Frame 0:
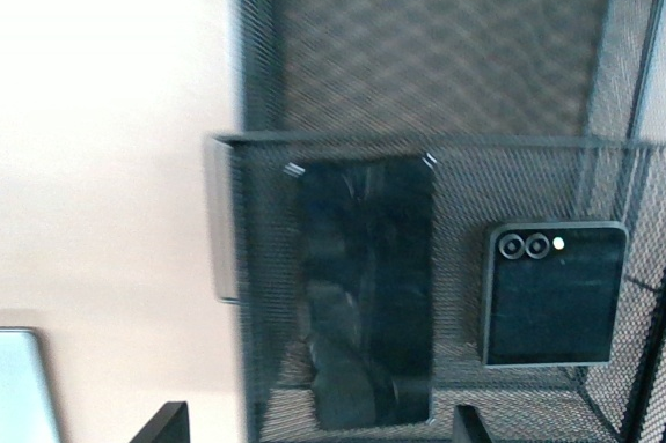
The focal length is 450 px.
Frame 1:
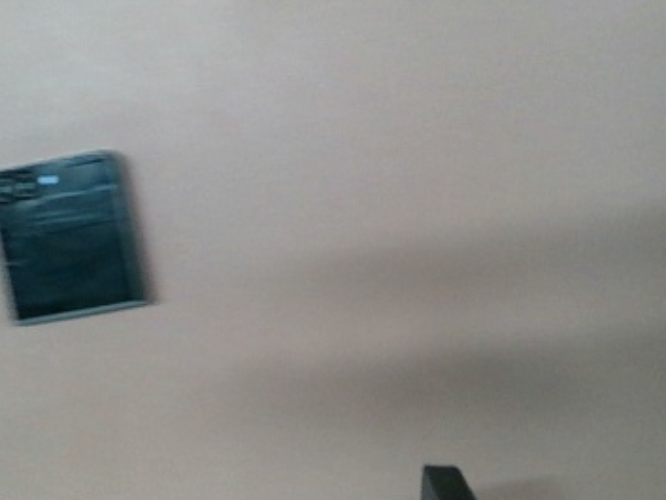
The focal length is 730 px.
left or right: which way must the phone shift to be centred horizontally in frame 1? Right.
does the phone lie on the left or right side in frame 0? Right.
